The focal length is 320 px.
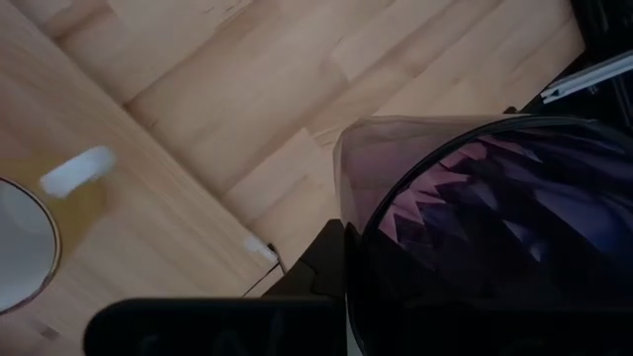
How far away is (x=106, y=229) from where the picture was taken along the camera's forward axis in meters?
0.326

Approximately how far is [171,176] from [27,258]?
0.505ft

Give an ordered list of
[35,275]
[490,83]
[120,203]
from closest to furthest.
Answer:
[35,275] < [120,203] < [490,83]

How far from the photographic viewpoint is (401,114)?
1.453 feet

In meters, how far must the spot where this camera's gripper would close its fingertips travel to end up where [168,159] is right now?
0.276

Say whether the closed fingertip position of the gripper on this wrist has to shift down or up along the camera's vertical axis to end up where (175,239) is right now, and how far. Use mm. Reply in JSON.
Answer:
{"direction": "down", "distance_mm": 45}

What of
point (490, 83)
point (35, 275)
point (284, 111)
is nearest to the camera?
point (35, 275)

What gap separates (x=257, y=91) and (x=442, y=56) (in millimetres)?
263

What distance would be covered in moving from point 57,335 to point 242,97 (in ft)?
1.126

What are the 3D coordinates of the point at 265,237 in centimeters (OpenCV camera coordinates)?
(-6.9, 7.4, 41.8)

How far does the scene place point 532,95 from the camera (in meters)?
0.516

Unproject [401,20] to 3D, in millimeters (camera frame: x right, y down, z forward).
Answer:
(106, -208, 411)

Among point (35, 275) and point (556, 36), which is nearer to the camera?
point (35, 275)

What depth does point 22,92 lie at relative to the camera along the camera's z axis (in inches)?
10.90

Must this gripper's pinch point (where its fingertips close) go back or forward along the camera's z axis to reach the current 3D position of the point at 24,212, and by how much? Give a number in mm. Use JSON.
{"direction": "forward", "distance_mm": 75}

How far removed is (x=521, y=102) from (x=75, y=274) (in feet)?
2.121

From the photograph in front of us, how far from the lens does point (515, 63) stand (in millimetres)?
489

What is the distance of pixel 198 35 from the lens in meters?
0.339

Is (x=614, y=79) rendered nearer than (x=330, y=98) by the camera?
No

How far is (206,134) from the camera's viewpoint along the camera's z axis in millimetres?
364

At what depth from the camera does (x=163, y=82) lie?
1.110ft

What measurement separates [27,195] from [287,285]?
20.4 centimetres

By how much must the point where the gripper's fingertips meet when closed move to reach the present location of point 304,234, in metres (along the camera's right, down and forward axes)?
(-0.030, 0.054, 0.328)

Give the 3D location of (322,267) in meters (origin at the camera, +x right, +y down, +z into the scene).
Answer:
(0.001, 0.019, 0.069)

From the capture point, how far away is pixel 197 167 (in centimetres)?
36.9

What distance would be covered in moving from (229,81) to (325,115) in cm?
12.2

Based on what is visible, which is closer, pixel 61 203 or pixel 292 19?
pixel 61 203
